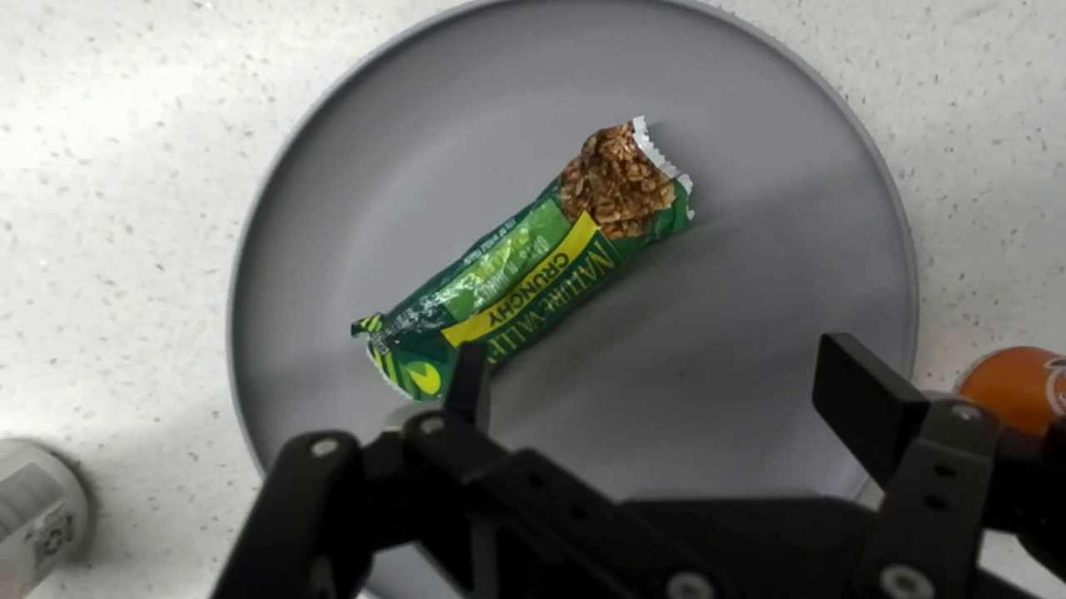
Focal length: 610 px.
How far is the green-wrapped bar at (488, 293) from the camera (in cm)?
22.2
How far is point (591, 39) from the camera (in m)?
0.220
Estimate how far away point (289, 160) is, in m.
0.211
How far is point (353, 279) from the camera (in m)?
0.233
